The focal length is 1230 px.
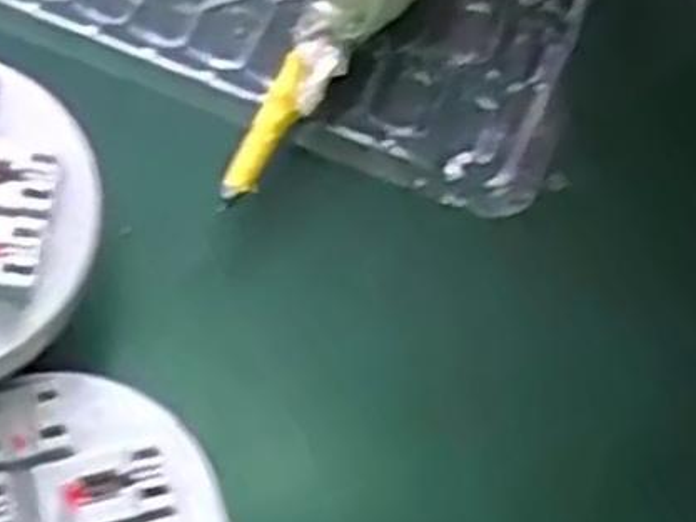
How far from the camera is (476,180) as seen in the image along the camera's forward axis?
41.2cm

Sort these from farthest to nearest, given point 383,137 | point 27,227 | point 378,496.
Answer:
point 378,496 → point 383,137 → point 27,227

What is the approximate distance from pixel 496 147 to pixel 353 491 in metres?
0.14

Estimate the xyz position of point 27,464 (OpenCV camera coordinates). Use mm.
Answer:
(-92, 59, 349)

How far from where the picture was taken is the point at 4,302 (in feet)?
1.11

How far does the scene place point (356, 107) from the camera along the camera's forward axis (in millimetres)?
418

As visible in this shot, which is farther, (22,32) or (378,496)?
(378,496)

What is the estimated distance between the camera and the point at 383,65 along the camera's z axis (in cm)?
42.5

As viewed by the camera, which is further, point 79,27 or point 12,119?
point 79,27

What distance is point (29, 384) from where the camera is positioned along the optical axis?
358mm

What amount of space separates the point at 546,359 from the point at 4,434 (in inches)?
8.41

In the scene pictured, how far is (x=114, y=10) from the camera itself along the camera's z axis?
0.43 meters

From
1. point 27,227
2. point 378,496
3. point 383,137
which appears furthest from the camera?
point 378,496

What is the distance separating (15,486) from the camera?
347 mm

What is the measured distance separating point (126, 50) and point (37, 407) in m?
0.13

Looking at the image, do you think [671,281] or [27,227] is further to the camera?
[671,281]

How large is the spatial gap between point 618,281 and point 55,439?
224mm

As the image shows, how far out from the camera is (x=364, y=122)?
41.6cm

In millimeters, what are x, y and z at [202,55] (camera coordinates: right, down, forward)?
(-50, -70, 418)

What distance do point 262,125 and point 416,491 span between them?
0.515ft

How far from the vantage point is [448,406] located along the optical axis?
0.47 m

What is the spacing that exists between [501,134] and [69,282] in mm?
157

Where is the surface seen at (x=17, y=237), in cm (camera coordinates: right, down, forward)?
(-9.3, -0.6, 33.9)
